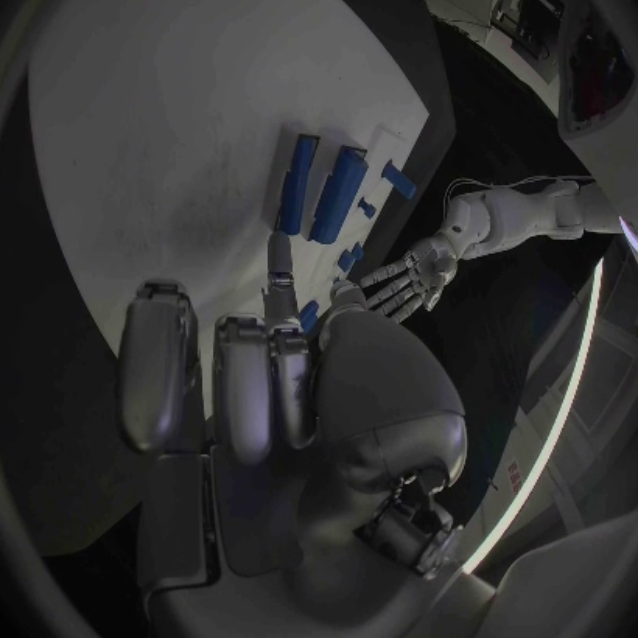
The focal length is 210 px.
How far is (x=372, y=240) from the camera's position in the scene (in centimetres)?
46.3

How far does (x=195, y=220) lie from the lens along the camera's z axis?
0.098 metres

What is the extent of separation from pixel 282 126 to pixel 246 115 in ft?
0.088

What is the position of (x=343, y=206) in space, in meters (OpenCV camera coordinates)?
(0.019, -0.070, 0.152)

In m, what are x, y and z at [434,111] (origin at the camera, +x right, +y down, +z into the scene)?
(0.204, -0.284, 0.258)

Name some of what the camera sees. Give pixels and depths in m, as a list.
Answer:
- thin bar (297, 182): 0.117 m

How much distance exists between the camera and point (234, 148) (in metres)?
0.089

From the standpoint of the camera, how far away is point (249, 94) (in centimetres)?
7.4

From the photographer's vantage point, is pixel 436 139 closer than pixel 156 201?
No

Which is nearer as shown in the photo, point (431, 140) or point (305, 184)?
point (305, 184)

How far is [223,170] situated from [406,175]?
1.239ft

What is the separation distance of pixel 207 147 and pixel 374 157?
17.7 cm

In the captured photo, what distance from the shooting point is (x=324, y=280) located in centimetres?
34.4

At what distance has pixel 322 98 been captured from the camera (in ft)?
0.351

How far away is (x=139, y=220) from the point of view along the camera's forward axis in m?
0.071

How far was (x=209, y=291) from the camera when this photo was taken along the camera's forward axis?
142 millimetres

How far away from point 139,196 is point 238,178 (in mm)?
56

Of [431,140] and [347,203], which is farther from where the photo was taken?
[431,140]
